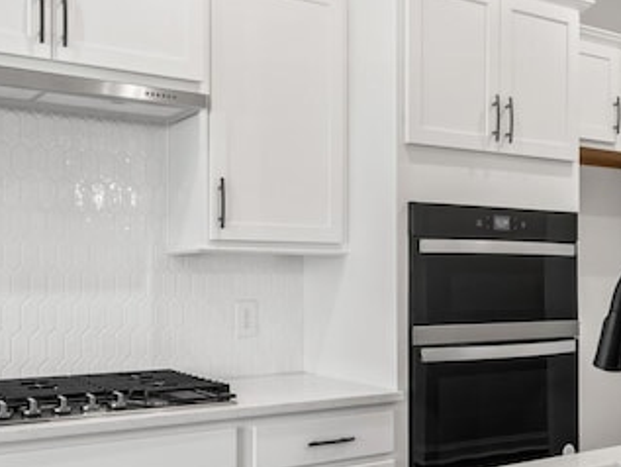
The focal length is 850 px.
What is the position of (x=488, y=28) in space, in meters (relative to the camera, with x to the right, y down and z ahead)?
(0.63, -0.72, 3.01)

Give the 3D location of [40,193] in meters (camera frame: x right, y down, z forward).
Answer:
(-0.88, -0.13, 2.88)

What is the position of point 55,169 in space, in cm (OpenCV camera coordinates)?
(-84, -21, 291)

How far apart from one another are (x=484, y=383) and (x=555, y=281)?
490 millimetres

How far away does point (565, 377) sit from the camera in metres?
3.06

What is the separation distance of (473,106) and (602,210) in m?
1.60

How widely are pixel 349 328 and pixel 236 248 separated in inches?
20.7

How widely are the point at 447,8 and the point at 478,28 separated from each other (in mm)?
147

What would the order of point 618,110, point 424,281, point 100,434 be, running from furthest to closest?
1. point 618,110
2. point 424,281
3. point 100,434

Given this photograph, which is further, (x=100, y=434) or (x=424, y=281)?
(x=424, y=281)

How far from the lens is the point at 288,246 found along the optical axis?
292cm

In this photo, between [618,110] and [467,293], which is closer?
[467,293]

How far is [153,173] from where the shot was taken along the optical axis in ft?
10.1

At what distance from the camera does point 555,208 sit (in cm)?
316

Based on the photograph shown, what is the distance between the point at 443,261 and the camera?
2830 mm

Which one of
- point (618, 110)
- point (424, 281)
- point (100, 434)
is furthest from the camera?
point (618, 110)

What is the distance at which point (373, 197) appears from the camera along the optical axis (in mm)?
2913

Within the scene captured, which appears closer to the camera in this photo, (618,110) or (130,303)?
(130,303)

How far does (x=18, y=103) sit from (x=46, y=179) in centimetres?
26

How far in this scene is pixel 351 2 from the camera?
308cm

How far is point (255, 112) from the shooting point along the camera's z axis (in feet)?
9.42

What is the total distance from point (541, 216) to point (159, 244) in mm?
1369

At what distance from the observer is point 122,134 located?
3025mm
